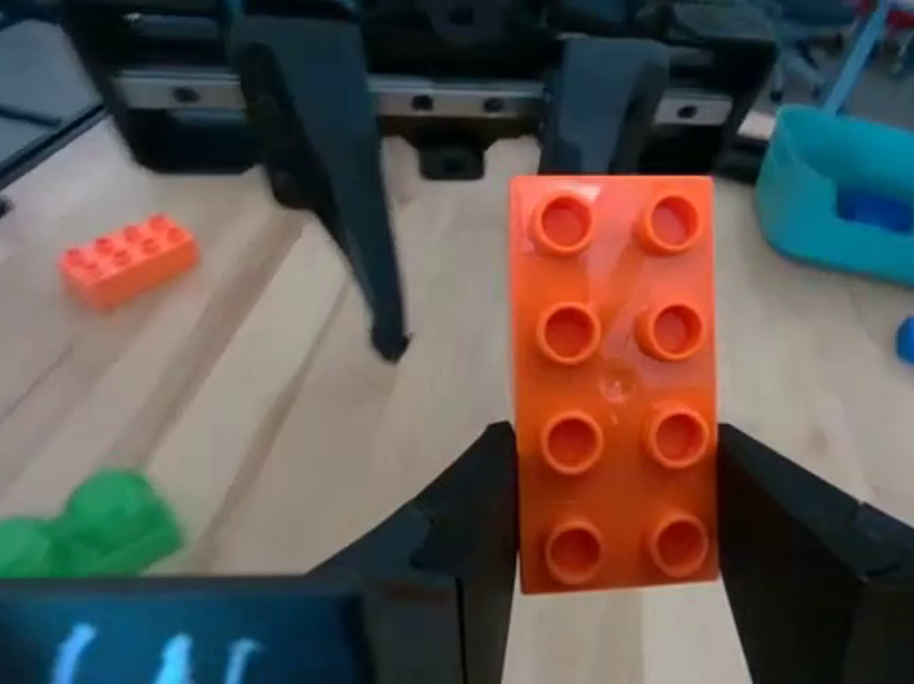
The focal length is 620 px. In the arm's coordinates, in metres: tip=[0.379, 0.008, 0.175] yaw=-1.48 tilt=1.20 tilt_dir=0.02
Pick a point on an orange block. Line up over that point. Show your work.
Orange block: pixel (614, 511)
Going straight down, the gripper lands at: (610, 450)
Error right in the picture ≈ -0.001 m
Error up in the picture ≈ -0.016 m
Picture right, in the arm's axes = (cos(yaw), sin(yaw)) = (cos(-1.48), sin(-1.48)) = (0.091, -0.996)
Picture up, in the arm's axes = (-sin(yaw), cos(yaw)) = (0.996, 0.091)
Move = error right × picture right + error up × picture up = -0.001 × (0.091, -0.996) + (-0.016) × (0.996, 0.091) = (-0.016, 0.000) m
New position = tip + move = (0.379, 0.008) + (-0.016, 0.000) = (0.363, 0.008) m
Distance to move = √((-0.016)² + 0.000²) = 0.016 m
Already lined up (within 0.02 m)? 0.016 < 0.02, so yes
